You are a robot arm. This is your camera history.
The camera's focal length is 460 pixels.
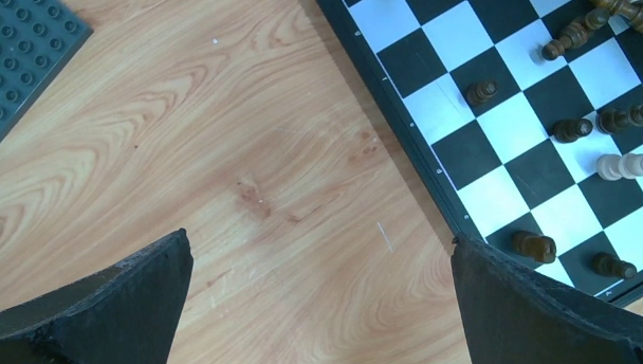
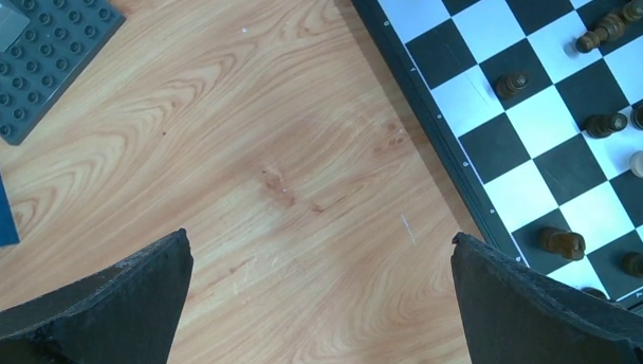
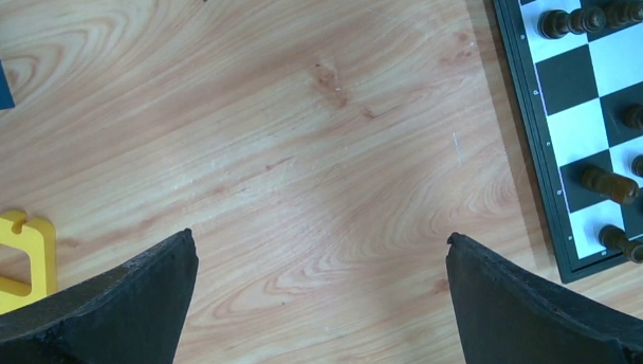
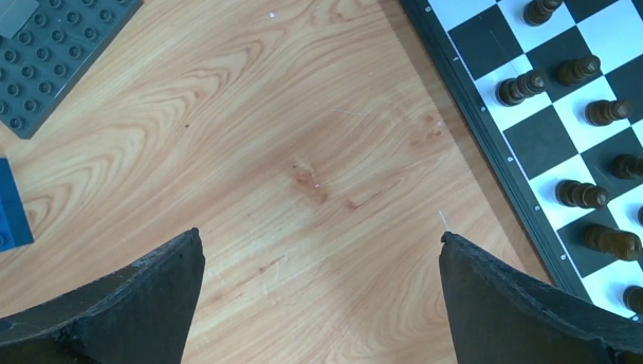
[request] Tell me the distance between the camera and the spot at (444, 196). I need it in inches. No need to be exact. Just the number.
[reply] 12
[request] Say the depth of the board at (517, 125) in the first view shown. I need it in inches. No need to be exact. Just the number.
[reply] 12
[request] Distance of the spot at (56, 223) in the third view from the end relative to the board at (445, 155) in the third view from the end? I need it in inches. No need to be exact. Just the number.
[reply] 11
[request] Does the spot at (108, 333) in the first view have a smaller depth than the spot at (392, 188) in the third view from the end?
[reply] Yes.
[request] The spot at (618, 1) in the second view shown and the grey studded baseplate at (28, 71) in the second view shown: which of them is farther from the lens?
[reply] grey studded baseplate at (28, 71) in the second view shown
